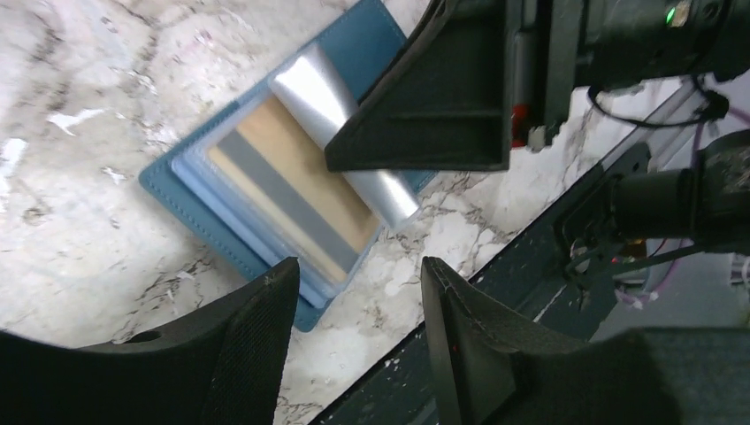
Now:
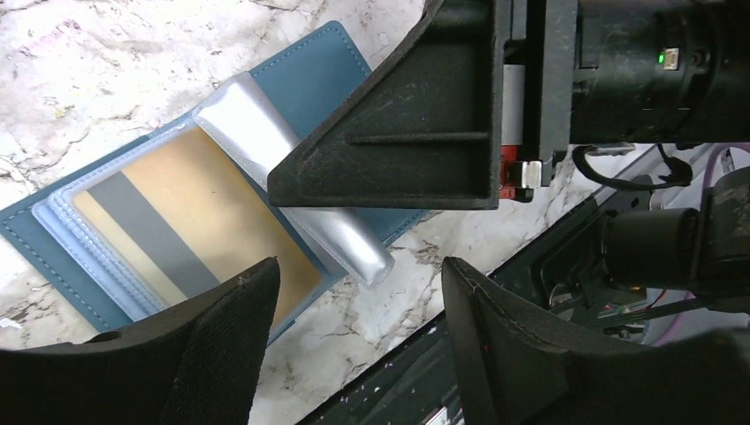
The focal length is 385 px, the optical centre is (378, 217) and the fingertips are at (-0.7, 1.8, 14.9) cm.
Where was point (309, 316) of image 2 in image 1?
[389, 268]
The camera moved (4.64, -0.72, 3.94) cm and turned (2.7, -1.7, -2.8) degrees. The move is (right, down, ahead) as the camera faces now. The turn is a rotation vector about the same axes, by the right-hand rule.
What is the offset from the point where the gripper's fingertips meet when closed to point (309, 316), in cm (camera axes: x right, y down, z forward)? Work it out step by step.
Match in image 1: (389, 268)
Lens distortion: small
Without the rotation = (389, 268) rotated by (-2.7, 1.7, 2.8) degrees = (398, 287)
Parallax in x = 398 - 309 = 89 px
Pixels from centre = 398 - 378 = 20 px
Depth = (focal length × move right - pixels from centre × move ahead) / parallax = (385 × 4.64 - 20 × 3.94) / 89 = (1786.4 - 78.8) / 89 = 1707.6 / 89 = 19.2 cm
Right of the camera = (x - centre x) × depth / focal length = (309 - 378) × 19.2 / 385 = -3.4 cm
Down from the camera = (y - centre y) × depth / focal length = (316 - 217) × 19.2 / 385 = 4.9 cm
From the fingertips = (right, down, depth) - fingertips = (-3.4, 4.9, 19.2) - (-0.7, 1.8, 14.9) = (-2.7, 3.1, 4.3) cm
Between the fingers? no
